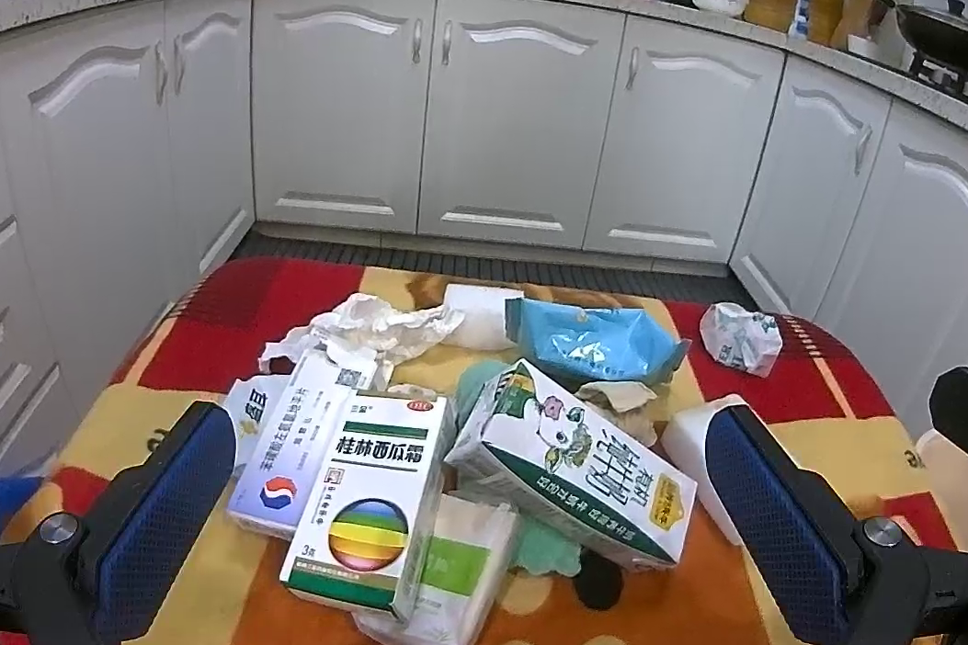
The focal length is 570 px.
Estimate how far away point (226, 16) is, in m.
1.082
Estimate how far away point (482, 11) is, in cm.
124.2
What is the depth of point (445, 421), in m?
0.252
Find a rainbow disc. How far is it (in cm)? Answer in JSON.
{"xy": [368, 533], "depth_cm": 20.8}
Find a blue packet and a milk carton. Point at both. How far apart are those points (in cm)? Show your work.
Blue packet: at (572, 343), depth ≈ 33.7 cm
Milk carton: at (531, 446), depth ≈ 22.3 cm
Difference in the image plane ≈ 4.5 cm
Depth difference = 33.7 - 22.3 = 11.4 cm
Total distance = sqrt(difference in the image plane^2 + depth difference^2) = sqrt(4.5^2 + 11.4^2) = 12.3 cm
